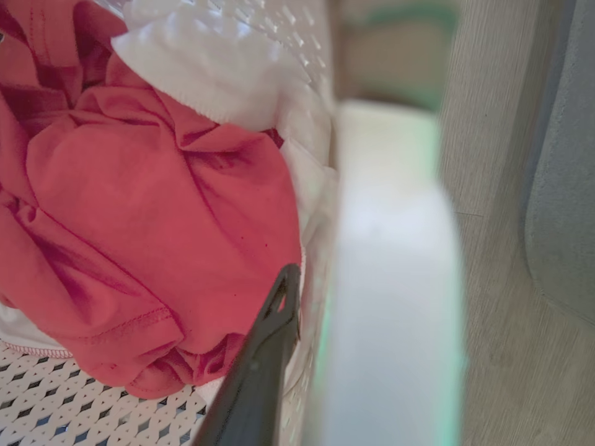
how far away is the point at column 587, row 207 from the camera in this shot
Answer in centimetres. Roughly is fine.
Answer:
21 centimetres
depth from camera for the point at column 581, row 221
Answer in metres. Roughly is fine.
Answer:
0.21 metres
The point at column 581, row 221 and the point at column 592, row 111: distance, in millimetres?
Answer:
91 millimetres
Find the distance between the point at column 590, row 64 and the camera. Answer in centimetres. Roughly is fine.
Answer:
24 centimetres
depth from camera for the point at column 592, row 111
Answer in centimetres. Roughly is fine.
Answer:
22 centimetres
